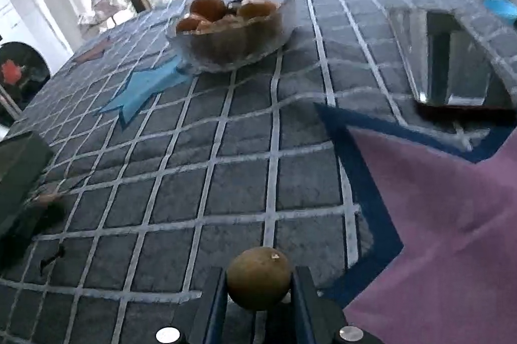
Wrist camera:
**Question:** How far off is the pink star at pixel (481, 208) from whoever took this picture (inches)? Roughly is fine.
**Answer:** 5 in.

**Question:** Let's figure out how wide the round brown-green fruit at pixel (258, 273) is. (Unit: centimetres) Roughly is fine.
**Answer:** Around 2 cm across.

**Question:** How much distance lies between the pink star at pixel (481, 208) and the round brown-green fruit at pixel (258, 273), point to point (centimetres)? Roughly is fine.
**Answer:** Just about 11 cm.

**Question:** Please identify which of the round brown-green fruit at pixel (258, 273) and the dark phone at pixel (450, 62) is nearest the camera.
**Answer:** The round brown-green fruit is nearer.

